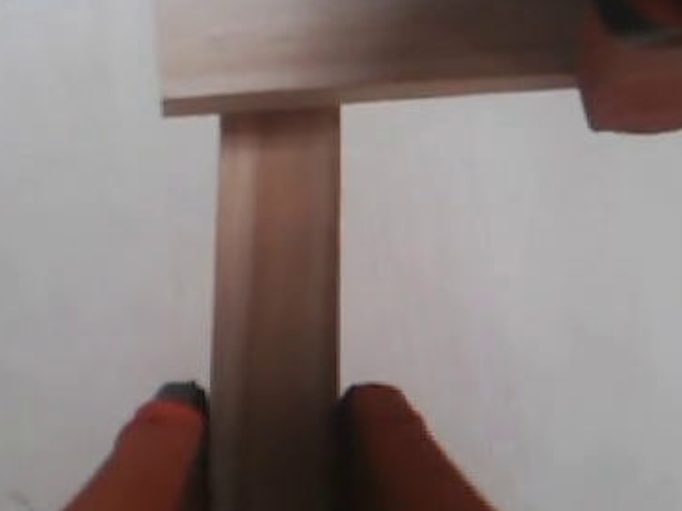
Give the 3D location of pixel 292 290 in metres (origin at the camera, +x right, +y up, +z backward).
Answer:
(-0.006, -0.004, -0.108)

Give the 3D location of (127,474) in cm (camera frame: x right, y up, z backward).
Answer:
(-2.1, -2.2, -9.2)

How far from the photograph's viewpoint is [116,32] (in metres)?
0.241

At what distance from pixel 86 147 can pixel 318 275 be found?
14.6 cm

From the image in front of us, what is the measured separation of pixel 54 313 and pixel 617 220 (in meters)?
0.184

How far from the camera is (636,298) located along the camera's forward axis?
1.021ft

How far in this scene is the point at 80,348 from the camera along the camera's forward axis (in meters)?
0.233

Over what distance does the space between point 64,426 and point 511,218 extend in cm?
14.9

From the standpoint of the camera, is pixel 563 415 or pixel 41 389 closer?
pixel 41 389

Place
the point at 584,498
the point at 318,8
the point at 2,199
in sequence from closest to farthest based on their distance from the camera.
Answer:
the point at 318,8
the point at 2,199
the point at 584,498

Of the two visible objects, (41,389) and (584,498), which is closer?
(41,389)

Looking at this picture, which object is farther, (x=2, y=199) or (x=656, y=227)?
(x=656, y=227)

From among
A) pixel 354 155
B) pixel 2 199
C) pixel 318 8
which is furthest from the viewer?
pixel 354 155

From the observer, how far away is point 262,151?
11.0 cm

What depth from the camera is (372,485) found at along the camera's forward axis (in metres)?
0.091

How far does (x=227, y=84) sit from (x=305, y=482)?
0.043 metres

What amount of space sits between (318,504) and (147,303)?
0.161 metres

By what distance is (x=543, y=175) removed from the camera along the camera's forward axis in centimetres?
29.8

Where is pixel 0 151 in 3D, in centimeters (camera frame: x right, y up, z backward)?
(-8.6, 2.6, -22.7)

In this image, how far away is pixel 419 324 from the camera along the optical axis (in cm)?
27.6

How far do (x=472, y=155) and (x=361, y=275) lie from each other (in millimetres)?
55

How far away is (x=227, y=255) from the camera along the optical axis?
108mm

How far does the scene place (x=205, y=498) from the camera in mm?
88
